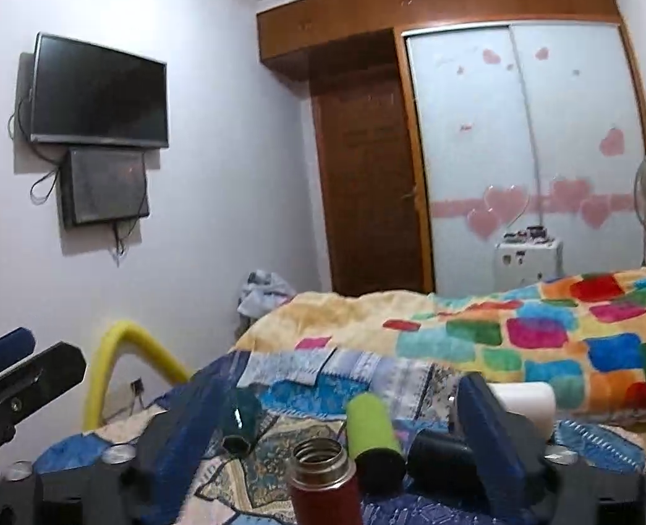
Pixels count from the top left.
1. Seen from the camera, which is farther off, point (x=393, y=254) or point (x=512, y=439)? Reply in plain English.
Of point (x=393, y=254) and point (x=512, y=439), the one with the larger depth is point (x=393, y=254).
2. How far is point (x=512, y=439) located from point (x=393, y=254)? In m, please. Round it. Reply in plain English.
The real-world distance between point (x=512, y=439) and point (x=393, y=254) is approximately 3.0 m.
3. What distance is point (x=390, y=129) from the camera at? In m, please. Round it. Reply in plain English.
The range from the camera to point (x=390, y=129) is 2.9 m.
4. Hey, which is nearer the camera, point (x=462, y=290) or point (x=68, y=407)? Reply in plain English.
Of point (x=68, y=407) and point (x=462, y=290), the one nearer the lens is point (x=68, y=407).
